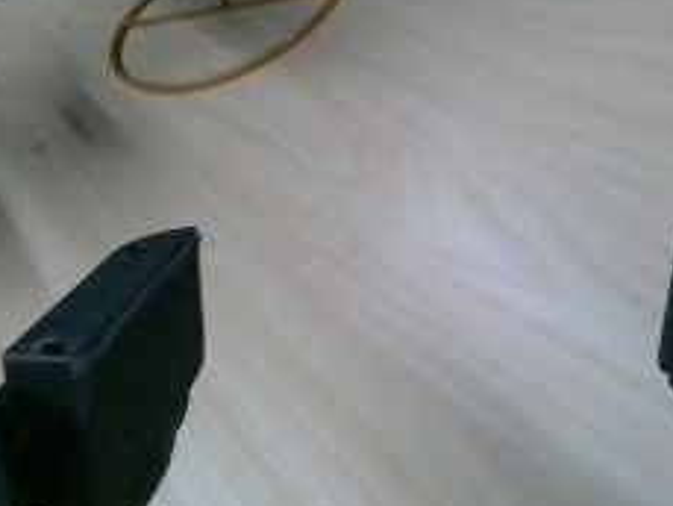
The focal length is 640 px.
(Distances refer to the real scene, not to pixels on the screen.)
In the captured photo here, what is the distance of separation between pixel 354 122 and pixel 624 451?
18.0 centimetres

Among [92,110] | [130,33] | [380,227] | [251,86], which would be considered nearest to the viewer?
[380,227]

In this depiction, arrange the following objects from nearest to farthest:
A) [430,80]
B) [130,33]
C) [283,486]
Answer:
[283,486]
[430,80]
[130,33]

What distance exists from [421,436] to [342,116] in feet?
0.522

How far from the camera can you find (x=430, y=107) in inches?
11.08

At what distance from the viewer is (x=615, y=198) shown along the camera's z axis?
0.725ft

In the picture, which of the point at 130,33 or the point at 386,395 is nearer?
the point at 386,395

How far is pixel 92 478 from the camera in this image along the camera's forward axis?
68 mm

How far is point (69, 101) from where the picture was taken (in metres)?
0.393

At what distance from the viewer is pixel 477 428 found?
0.630 ft

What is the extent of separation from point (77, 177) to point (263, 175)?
0.373 feet

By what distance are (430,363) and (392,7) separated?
0.212 meters

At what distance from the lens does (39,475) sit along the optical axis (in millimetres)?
68

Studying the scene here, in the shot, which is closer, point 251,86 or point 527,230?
point 527,230

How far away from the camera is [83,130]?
367 millimetres

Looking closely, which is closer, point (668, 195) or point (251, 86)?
point (668, 195)

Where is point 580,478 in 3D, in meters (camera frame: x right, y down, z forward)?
(0.067, 0.061, 0.174)

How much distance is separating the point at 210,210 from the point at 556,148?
0.152 m

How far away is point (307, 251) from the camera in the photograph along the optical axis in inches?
10.07

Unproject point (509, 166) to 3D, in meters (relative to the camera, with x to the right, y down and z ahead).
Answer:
(0.068, -0.034, 0.246)

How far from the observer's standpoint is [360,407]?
21.0 cm

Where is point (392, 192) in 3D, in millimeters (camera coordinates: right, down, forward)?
(23, -25, 258)

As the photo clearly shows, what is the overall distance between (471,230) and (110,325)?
0.180 meters
